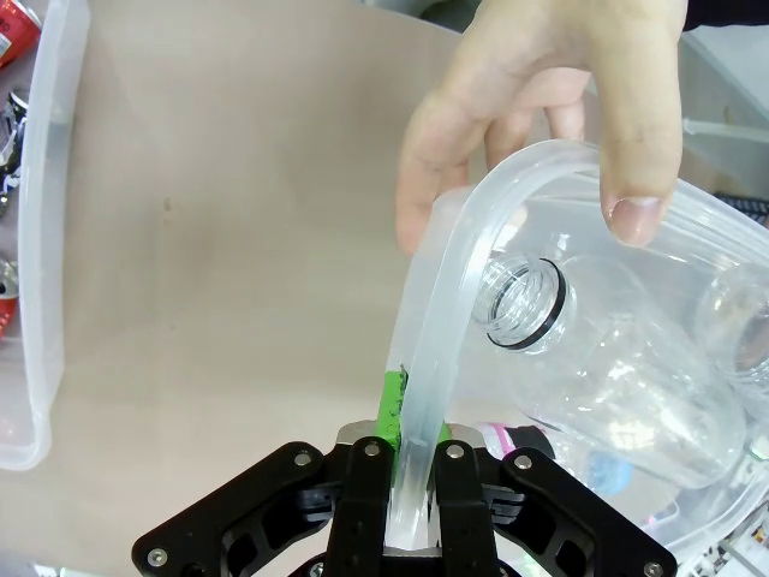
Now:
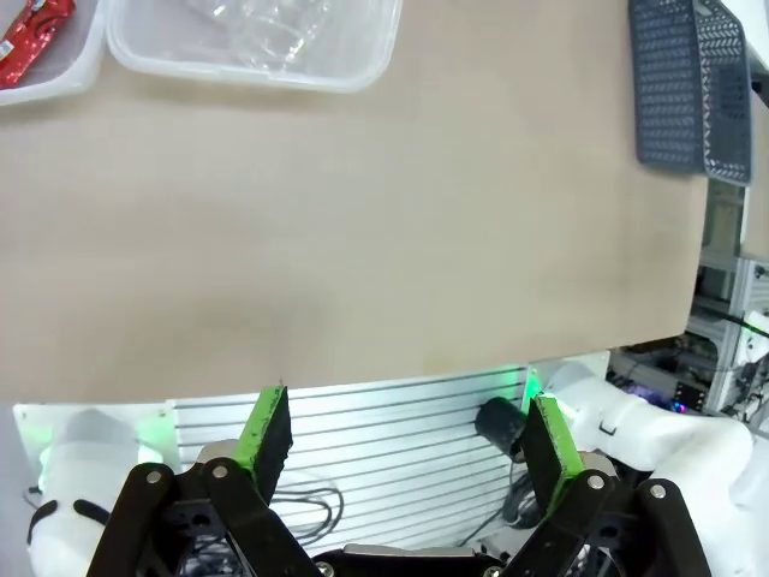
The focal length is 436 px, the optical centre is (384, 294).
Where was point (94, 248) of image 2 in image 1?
[94, 495]
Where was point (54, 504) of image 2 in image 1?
out of view
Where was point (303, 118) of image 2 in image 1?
[288, 416]
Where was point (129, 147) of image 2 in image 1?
[111, 428]
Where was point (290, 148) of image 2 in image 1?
[273, 442]
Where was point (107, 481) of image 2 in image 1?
out of view
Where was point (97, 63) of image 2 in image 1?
[62, 341]
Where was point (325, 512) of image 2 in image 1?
out of view
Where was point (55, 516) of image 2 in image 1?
out of view
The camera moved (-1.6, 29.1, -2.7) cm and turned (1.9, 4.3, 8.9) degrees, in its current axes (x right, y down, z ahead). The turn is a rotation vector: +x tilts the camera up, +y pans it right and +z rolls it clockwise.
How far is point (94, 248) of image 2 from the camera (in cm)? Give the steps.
Match in image 1: (94, 495)
Lens distortion: too large to triangulate
Estimated depth ≈ 32.5 cm
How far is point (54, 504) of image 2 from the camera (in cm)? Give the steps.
Match in image 1: out of view, so can't triangulate
Estimated depth ≈ 31.5 cm
